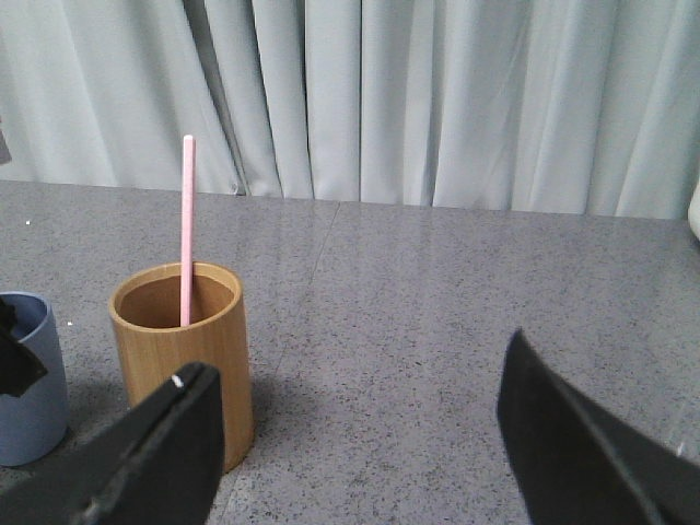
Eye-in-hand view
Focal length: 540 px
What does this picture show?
A brown cup with a thin pink stick standing in it and a blue-grey cup sit on a grey speckled surface in front of pale curtains, with dark gripper parts at the edges of the view.

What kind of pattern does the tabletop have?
Fine dark and light speckles

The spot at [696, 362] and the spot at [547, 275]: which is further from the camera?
The spot at [547, 275].

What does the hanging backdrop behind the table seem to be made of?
It seems to be made of fabric.

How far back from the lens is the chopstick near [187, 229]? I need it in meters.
0.363m.

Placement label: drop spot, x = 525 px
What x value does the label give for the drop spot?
The label gives an x value of 525 px.

